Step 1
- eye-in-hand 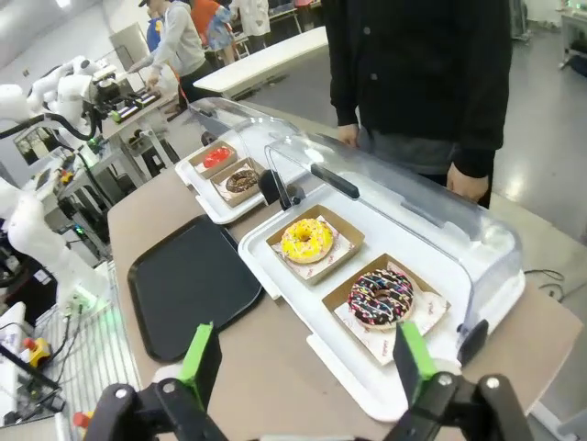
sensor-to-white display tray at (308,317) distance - 0.500 metres
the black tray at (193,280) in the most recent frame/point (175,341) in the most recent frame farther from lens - The black tray at (193,280) in the most recent frame
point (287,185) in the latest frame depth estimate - 0.697 metres
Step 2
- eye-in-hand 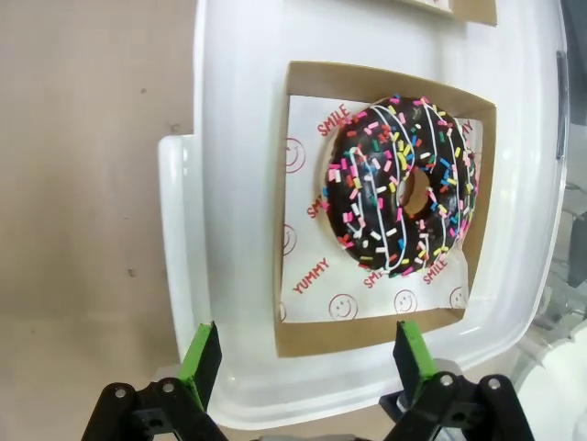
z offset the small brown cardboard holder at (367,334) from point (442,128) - 0.033 metres
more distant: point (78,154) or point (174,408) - Point (78,154)
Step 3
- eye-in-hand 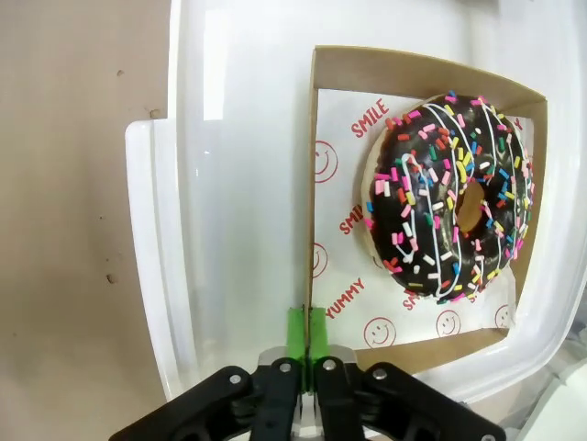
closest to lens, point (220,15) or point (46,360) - Point (220,15)
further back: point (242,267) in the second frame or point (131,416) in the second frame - Point (242,267) in the second frame
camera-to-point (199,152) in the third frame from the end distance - 1.039 metres
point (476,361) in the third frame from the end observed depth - 0.365 metres
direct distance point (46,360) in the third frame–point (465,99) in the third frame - 0.255 metres
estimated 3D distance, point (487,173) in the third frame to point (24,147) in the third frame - 0.208 metres
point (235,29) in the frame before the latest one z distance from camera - 0.142 metres
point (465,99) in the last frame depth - 0.112 metres
